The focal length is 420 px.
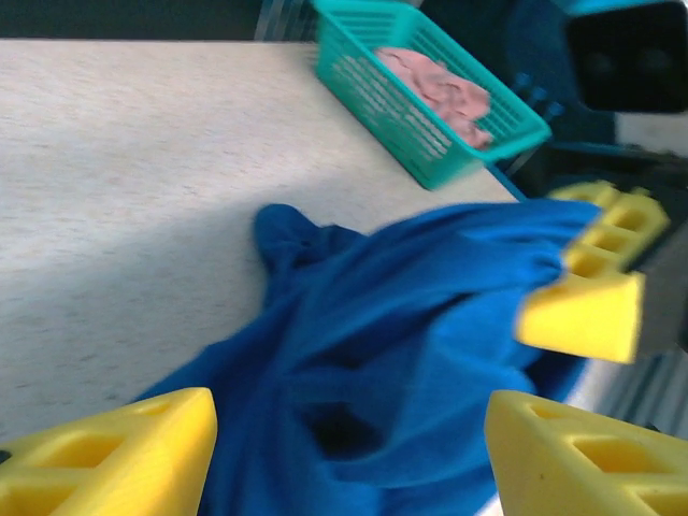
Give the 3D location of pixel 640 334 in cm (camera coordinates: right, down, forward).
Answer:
(9.7, 2.5, 13.6)

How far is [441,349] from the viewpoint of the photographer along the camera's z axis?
11.8cm

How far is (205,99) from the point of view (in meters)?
0.529

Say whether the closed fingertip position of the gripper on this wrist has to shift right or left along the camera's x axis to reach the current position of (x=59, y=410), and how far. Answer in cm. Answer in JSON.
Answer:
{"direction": "left", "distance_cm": 19.3}

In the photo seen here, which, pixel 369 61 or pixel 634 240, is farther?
pixel 369 61

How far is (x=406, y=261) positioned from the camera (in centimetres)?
13.9

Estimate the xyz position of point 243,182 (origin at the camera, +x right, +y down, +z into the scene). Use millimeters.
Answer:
(-113, -85, 471)

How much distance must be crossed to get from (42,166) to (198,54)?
29.1 centimetres

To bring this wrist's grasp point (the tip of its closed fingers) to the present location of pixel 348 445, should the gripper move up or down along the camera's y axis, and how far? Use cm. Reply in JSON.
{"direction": "down", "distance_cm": 2.7}

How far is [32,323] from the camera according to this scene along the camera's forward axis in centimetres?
30.3

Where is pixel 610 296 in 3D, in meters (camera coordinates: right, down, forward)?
(0.081, 0.012, 0.126)

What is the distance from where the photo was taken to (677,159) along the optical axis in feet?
0.521

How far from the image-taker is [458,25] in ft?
2.400

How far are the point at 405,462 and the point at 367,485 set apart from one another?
16mm

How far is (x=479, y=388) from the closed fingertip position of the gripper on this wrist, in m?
0.051

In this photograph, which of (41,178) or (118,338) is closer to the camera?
(118,338)

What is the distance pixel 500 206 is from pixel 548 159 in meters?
0.068

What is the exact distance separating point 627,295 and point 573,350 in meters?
0.025

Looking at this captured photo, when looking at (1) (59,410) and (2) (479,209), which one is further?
(1) (59,410)

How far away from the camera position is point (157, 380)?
12.38 inches

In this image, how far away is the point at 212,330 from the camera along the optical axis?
1.165ft

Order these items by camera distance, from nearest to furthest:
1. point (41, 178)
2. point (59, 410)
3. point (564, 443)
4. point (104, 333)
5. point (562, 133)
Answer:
point (564, 443)
point (59, 410)
point (104, 333)
point (41, 178)
point (562, 133)

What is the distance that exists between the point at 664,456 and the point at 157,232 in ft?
1.305

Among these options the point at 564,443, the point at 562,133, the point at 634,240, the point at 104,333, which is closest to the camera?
the point at 564,443

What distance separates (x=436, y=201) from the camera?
60.1 centimetres

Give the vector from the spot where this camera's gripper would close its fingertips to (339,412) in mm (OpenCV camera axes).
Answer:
(-3, 16, 42)

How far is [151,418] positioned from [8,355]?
0.291 meters
